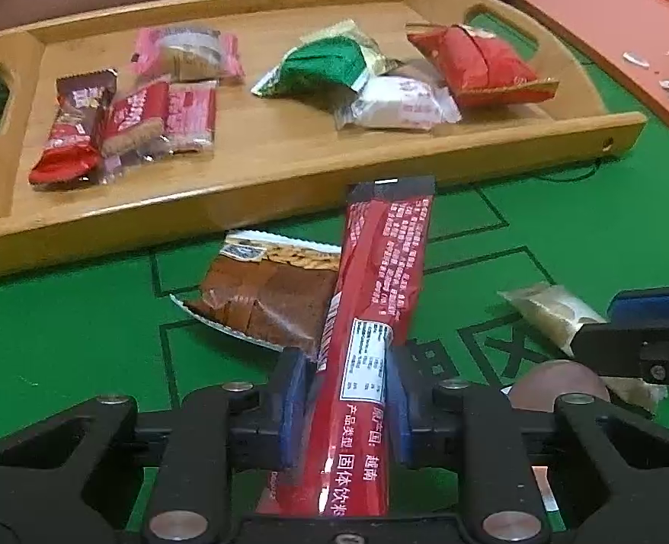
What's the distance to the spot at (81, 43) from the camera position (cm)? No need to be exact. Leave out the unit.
36
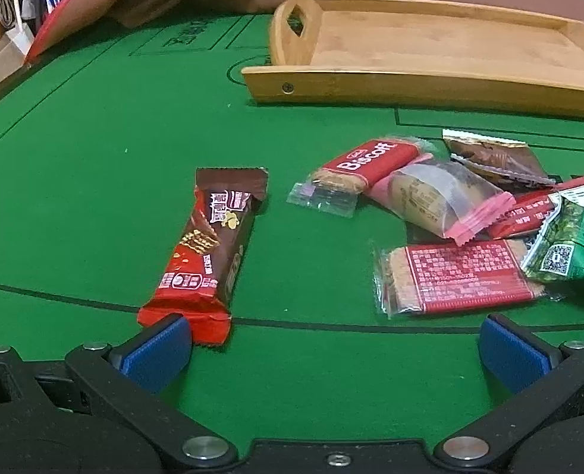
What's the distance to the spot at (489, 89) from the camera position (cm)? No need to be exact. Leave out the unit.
27
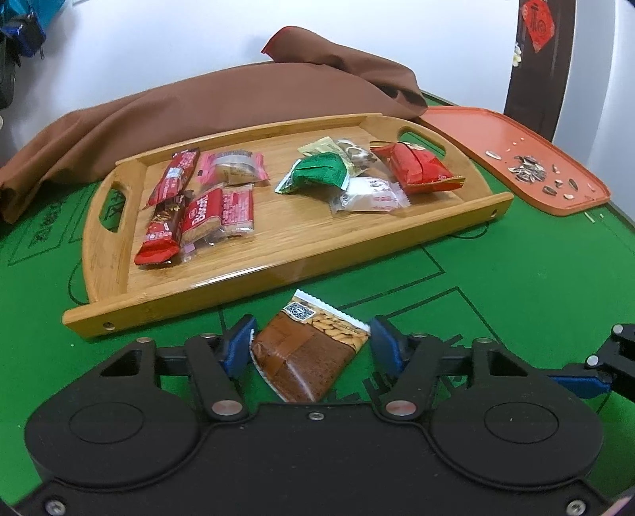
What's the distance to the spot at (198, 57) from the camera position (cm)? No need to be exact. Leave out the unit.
68
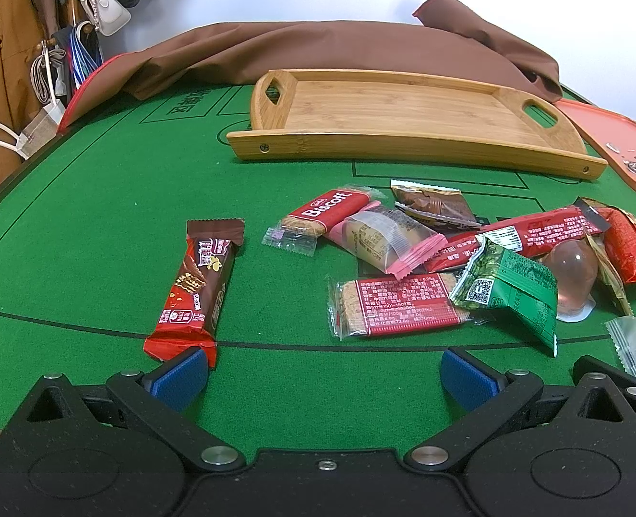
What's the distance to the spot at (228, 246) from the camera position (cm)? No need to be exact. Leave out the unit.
20
